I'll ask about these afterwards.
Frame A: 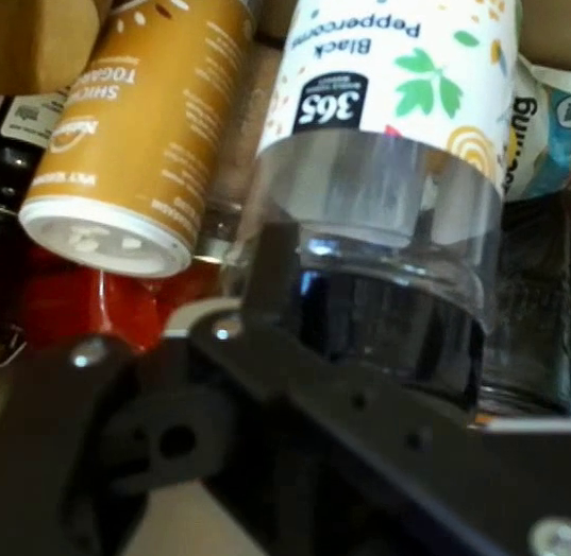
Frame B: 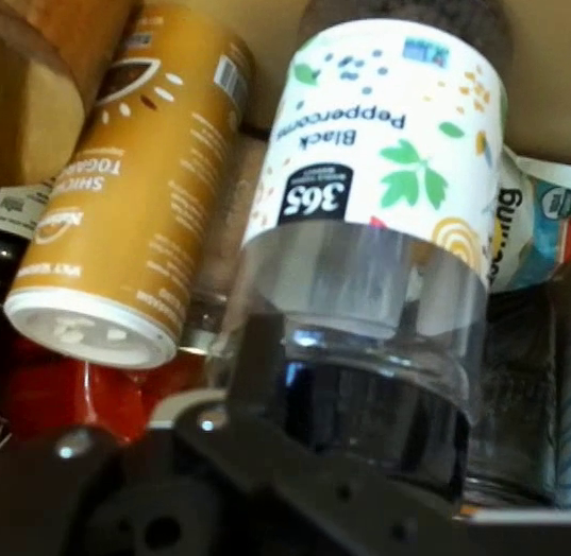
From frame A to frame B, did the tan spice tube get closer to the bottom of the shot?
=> Yes
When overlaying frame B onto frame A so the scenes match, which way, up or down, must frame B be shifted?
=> Up
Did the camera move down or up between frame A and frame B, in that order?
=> Up
